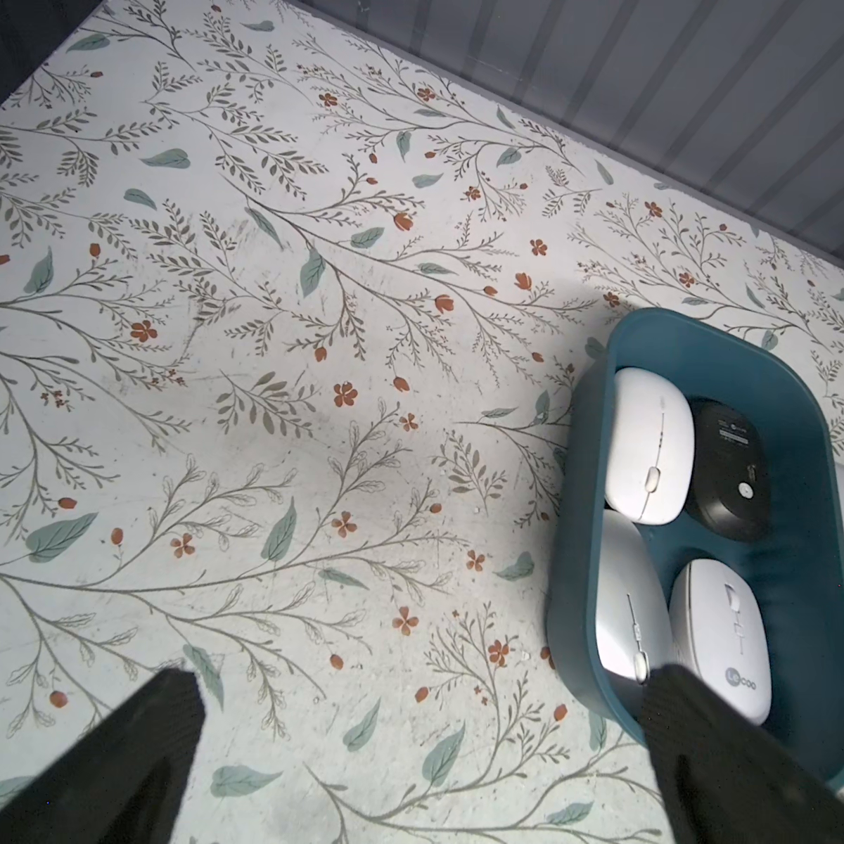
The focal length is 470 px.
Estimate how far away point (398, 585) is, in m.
0.275
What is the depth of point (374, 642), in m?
0.262
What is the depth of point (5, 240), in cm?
29.1
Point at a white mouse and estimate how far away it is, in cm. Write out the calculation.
Location: (648, 472)
Opposite edges: (644, 523), (658, 375)
Apparent size = √((658 - 644)² + (523 - 375)²) = 149 px
Physical size ≈ 9.9 cm
Depth = focal length × physical size / apparent size = 470 × 9.9 / 149 = 31.2 cm
